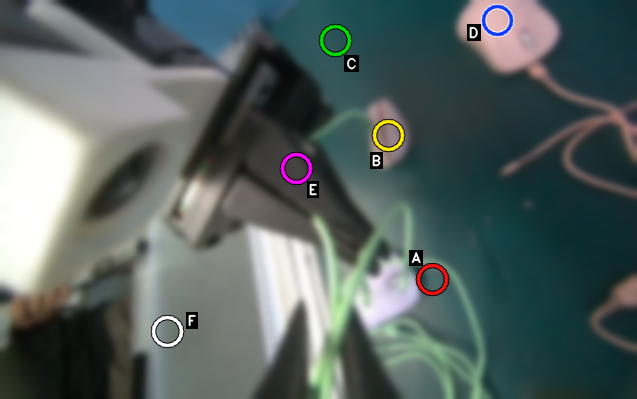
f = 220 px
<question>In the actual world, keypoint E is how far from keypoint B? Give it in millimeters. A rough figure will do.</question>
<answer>202</answer>
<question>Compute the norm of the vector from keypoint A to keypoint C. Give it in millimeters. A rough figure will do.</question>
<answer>386</answer>
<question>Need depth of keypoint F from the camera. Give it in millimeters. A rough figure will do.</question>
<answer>517</answer>
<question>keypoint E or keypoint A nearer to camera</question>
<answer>keypoint E</answer>
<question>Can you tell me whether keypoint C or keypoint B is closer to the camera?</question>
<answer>keypoint B</answer>
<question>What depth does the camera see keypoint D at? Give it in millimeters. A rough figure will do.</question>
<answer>244</answer>
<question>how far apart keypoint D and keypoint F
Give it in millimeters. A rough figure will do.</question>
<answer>780</answer>
